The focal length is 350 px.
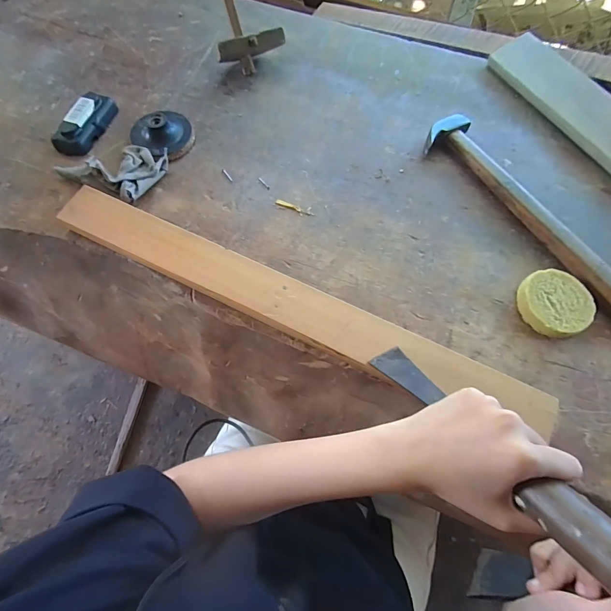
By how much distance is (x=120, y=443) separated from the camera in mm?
989

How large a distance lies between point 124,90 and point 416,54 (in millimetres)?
466

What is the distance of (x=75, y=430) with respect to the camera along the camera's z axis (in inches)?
40.05

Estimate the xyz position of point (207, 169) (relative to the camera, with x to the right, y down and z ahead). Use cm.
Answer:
(-13.6, -19.0, 48.8)

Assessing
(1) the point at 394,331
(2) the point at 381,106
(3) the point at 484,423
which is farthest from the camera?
(2) the point at 381,106

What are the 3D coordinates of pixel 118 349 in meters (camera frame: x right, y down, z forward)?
(-0.276, 0.065, 0.517)

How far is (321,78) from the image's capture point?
553mm

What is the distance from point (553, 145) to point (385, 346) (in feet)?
1.345

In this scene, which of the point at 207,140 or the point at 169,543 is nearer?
the point at 169,543

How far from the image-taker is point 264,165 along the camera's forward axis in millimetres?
492

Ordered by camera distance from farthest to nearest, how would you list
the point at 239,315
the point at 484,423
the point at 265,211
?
1. the point at 265,211
2. the point at 239,315
3. the point at 484,423

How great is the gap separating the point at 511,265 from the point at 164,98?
1.794ft

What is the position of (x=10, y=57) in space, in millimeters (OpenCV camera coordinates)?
(-473, -399, 562)

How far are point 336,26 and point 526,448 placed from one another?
0.712m

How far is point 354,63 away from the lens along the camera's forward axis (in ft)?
1.852

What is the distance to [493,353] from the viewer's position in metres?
0.392

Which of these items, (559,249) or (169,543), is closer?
(169,543)

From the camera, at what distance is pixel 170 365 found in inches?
20.12

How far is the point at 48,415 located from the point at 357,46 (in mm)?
1211

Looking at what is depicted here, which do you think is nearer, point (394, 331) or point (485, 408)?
point (485, 408)

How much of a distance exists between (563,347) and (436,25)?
583mm

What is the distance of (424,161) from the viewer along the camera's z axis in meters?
0.493

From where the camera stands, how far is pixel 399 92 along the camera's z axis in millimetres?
535
